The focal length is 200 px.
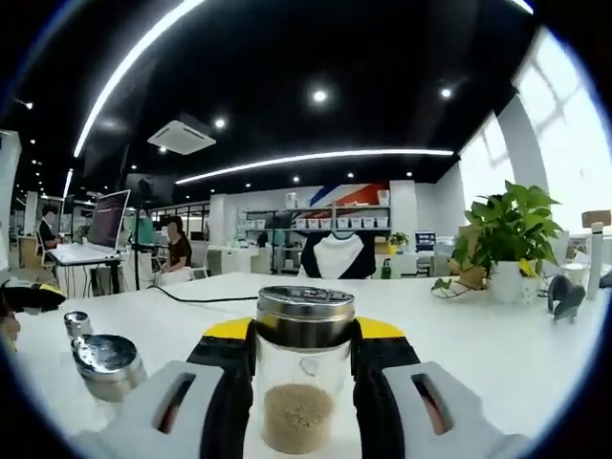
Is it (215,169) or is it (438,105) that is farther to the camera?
(215,169)

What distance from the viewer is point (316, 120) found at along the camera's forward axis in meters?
3.042

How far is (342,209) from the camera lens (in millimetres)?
5057

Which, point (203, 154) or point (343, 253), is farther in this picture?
point (203, 154)

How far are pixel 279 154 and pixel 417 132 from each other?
2.936m

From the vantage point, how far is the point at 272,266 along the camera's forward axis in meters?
4.364

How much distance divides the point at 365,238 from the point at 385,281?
277mm

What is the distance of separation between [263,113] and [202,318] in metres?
3.163

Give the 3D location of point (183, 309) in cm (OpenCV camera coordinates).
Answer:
(-33.2, 21.9, 45.2)

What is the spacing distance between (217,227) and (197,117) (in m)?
3.330

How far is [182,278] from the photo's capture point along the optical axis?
1833 millimetres

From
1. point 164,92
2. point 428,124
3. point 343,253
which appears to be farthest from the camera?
point 428,124

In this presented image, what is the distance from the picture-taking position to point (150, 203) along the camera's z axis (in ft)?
5.126

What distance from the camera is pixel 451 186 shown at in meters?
3.522

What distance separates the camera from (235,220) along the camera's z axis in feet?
18.867

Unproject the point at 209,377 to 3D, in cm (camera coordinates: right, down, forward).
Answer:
(-3.1, 4.9, 4.8)

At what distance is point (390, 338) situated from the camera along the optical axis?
7.8 cm

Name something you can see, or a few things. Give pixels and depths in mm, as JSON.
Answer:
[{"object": "bottle", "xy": [304, 377], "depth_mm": 81}]
